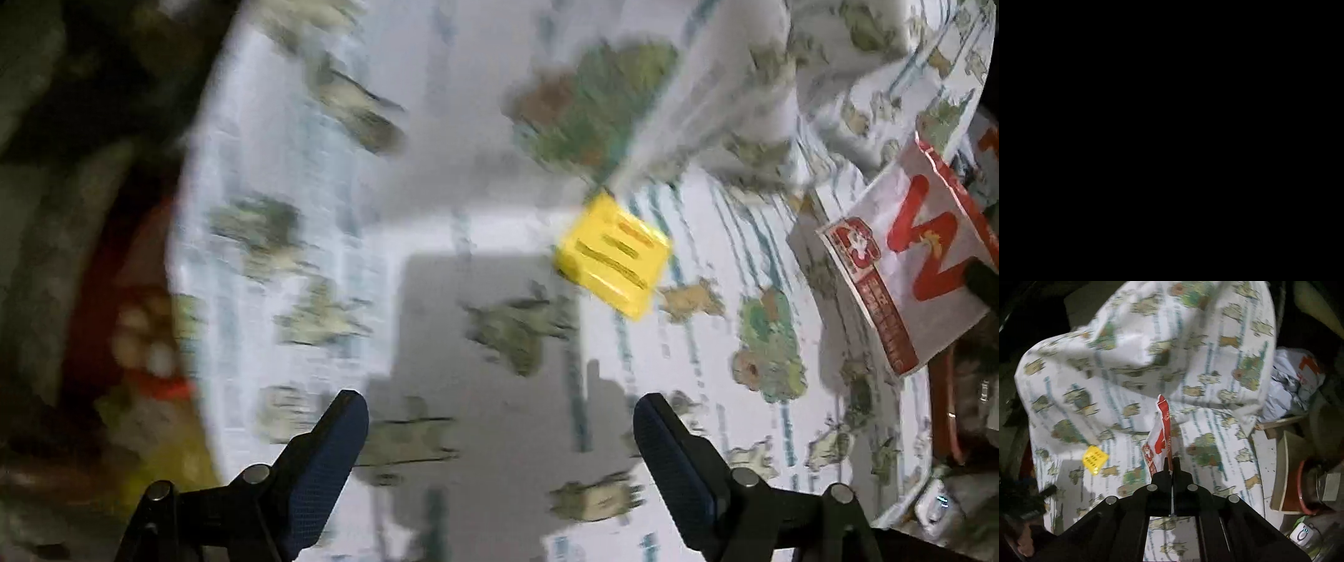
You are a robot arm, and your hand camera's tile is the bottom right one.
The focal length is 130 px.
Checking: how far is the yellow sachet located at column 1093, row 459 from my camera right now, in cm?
The depth is 26.1 cm.

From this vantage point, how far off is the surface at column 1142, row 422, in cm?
Its depth is about 25.5 cm.

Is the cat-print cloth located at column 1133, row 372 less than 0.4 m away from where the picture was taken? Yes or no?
yes

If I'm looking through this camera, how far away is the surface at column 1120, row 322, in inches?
It's 5.3 in away.

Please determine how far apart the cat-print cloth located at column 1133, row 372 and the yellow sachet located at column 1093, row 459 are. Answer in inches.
That's roughly 8.4 in.

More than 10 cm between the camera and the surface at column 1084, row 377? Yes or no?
yes

